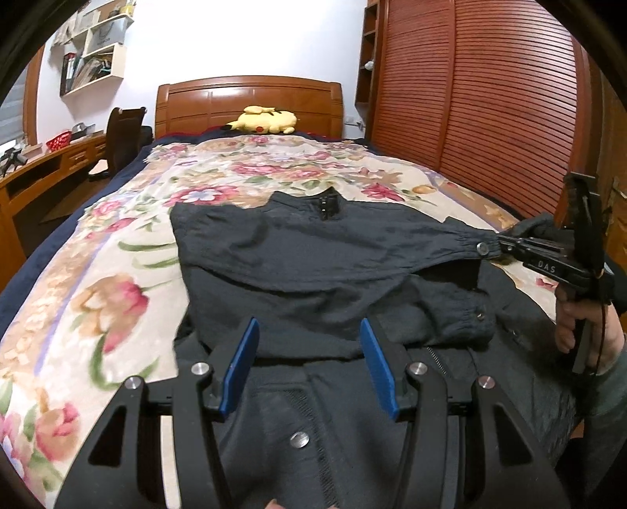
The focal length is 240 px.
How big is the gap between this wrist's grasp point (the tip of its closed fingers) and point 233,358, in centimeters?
5.7

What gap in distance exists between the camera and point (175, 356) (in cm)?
20.9

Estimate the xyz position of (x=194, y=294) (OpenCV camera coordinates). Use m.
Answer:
(-0.118, 0.034, 0.221)

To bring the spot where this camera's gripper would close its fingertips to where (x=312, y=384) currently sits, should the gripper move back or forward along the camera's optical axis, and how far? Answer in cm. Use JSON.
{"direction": "forward", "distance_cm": 6.0}

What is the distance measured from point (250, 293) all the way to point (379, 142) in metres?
1.61

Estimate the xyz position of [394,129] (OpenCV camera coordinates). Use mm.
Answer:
(527, -837, 1314)

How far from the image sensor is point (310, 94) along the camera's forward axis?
156.8 centimetres

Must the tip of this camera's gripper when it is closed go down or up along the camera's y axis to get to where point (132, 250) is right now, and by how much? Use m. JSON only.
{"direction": "up", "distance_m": 0.053}

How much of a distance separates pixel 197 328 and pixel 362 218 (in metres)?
0.39

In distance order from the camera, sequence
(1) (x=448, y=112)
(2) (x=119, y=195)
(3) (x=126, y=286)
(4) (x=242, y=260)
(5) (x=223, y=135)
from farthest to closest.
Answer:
(5) (x=223, y=135) → (1) (x=448, y=112) → (2) (x=119, y=195) → (3) (x=126, y=286) → (4) (x=242, y=260)

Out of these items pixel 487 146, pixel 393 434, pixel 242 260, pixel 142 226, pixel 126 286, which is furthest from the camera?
pixel 487 146

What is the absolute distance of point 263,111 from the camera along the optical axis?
55.10 inches

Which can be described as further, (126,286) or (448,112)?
(448,112)

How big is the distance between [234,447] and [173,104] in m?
1.96

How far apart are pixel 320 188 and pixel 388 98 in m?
1.17

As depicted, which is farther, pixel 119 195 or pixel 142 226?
pixel 119 195

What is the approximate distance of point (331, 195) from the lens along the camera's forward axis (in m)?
0.48

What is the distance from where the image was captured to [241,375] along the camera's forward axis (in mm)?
82

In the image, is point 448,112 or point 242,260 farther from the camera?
point 448,112

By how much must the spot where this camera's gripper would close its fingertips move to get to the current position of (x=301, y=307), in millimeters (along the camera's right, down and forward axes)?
(-10, 11, 97)

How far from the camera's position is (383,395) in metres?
0.07

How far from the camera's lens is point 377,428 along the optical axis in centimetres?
14.6

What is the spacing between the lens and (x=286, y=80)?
1470 mm

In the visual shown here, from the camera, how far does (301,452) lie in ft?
0.43

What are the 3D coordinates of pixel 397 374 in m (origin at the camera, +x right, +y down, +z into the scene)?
(0.030, 0.040, 0.073)

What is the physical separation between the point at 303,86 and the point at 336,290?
1899mm

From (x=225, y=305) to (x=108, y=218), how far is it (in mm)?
539
